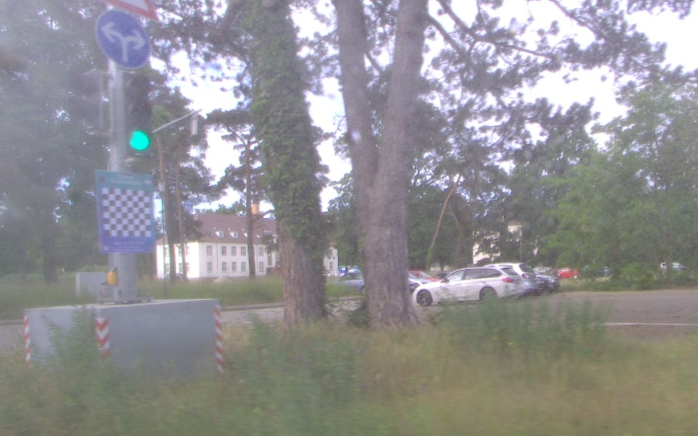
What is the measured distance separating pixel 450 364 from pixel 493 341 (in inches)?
23.7

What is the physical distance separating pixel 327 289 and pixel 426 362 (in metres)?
3.48

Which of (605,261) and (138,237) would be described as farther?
(605,261)

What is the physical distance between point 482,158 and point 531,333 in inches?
354

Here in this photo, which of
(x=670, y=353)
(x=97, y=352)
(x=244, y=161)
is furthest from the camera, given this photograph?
(x=244, y=161)

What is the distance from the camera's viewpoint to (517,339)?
238 inches

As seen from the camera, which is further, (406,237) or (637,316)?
(637,316)

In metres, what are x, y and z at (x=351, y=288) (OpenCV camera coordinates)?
(0.17, 4.01, 33.26)

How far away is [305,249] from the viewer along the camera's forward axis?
29.6 ft

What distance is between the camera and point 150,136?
6.54 meters

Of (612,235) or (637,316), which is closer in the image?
(637,316)

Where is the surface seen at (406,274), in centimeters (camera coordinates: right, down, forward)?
(96, 90, 915)

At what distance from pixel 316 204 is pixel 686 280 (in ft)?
76.9

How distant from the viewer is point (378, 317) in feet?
29.2

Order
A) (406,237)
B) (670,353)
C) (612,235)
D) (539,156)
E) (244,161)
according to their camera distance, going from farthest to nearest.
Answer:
(244,161), (612,235), (539,156), (406,237), (670,353)

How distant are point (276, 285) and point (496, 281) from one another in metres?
12.9

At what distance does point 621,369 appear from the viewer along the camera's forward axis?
17.5ft

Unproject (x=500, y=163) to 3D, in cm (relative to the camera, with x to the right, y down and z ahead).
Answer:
(402, -140, 1470)

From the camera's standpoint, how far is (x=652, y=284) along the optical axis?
25.1 m

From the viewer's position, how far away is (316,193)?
917 centimetres

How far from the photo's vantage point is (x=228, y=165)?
40866 mm

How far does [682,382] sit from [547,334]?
1518 mm

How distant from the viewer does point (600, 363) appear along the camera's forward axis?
593 centimetres
